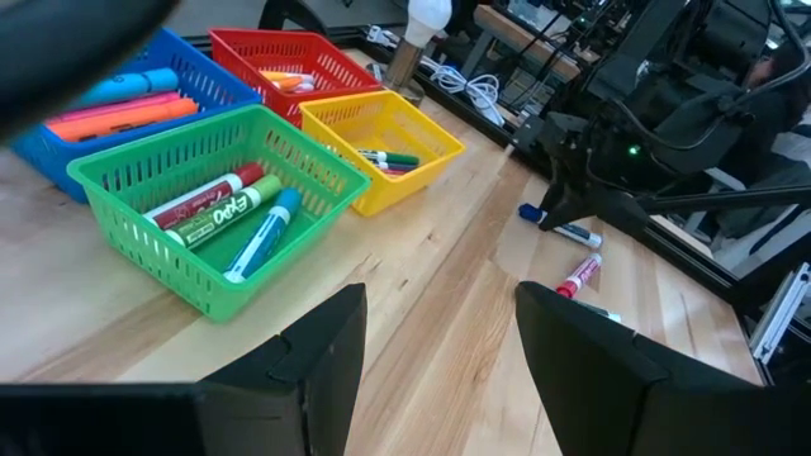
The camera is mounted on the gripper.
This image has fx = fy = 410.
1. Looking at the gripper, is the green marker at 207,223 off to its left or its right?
Left.
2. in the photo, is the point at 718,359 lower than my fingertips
Yes.
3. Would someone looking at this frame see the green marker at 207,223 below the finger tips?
No.
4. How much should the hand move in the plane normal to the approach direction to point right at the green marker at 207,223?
Left by 5.6 inches, down by 1.2 inches.
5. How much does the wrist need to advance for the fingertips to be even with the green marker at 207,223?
6.2 inches.
